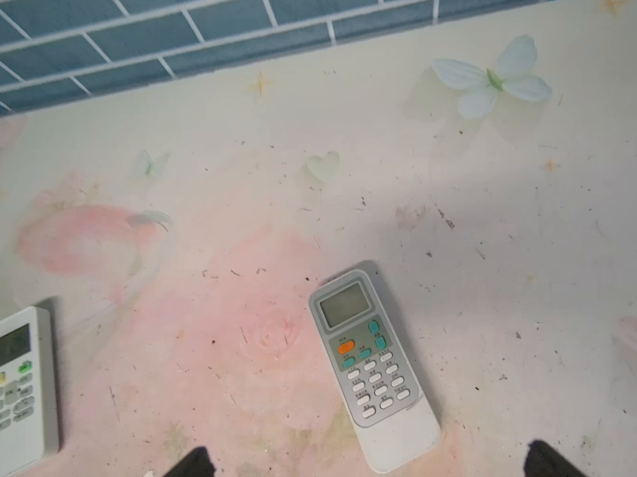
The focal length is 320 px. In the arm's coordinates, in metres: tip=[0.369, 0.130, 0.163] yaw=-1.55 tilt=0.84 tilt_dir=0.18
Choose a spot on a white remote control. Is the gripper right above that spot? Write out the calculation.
White remote control: at (19, 376)
Going straight down, the gripper lands at: (395, 429)
Gap right in the picture ~ -0.323 m
Gap up in the picture ~ 0.039 m
Picture right, in the arm's axes = (cos(yaw), sin(yaw)) = (cos(-1.55), sin(-1.55)) = (0.021, -1.000)
Picture up, in the arm's axes = (-sin(yaw), cos(yaw)) = (1.000, 0.021)
Move = gap right * picture right + gap up * picture up = -0.323 * (0.021, -1.000) + 0.039 * (1.000, 0.021) = (0.032, 0.324) m
Goal = tip + move = (0.369, 0.130) + (0.032, 0.324) = (0.401, 0.454) m
Distance to move = sqrt(0.032**2 + 0.324**2) = 0.326 m
Lined up (within 0.02 m)? 0.326 >= 0.02, so no
